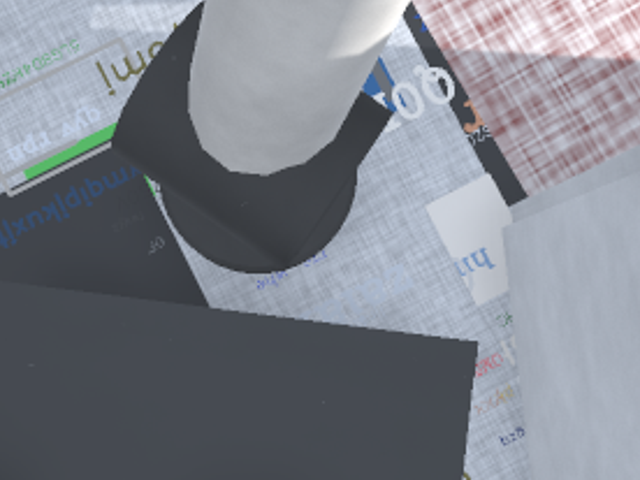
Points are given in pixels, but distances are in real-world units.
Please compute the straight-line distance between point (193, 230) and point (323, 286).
10.6 cm
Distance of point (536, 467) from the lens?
77.7 cm
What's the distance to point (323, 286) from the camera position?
80.2 cm
